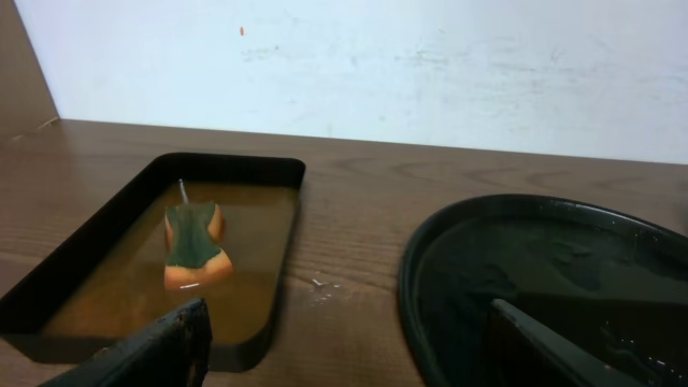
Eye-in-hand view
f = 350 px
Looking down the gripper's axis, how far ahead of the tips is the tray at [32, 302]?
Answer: about 12.5 centimeters
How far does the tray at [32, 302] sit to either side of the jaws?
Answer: left 23.4 centimeters
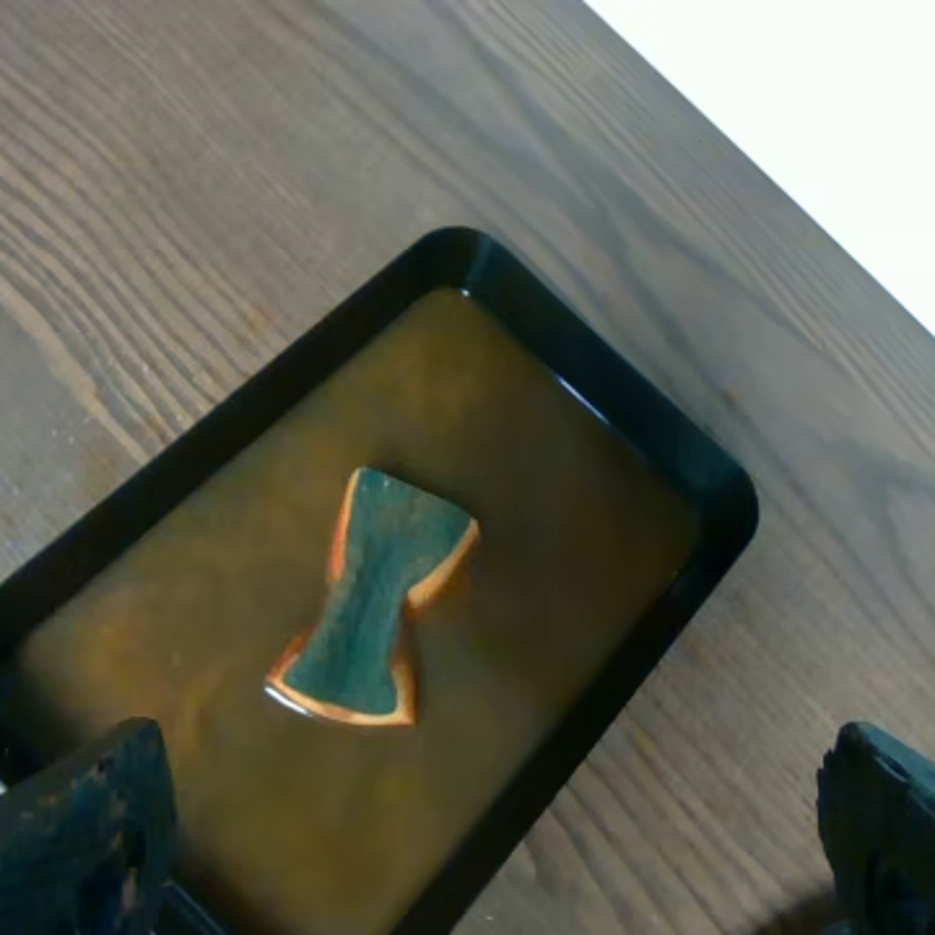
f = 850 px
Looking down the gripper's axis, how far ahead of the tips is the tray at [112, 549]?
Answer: about 19.9 centimeters
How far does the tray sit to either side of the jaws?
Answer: left 14.4 centimeters
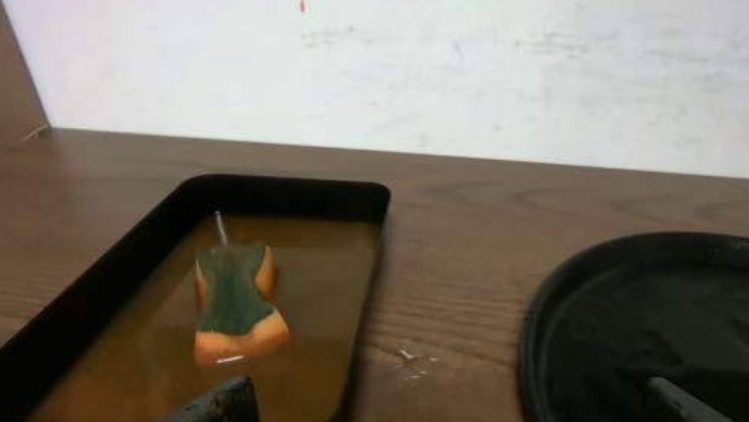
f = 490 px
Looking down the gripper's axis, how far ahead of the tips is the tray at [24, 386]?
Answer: about 12.9 centimeters
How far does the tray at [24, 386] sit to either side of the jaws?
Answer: left 23.4 centimeters
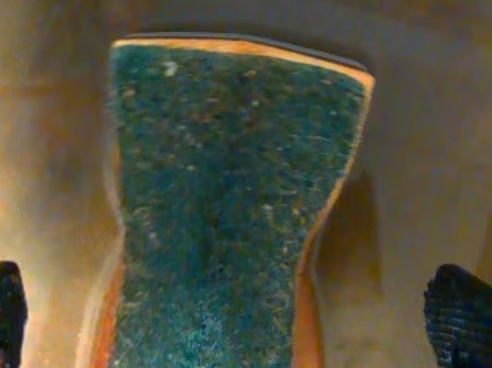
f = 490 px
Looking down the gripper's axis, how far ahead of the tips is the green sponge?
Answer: about 1.8 centimeters
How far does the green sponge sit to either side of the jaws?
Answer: right 0.4 centimeters
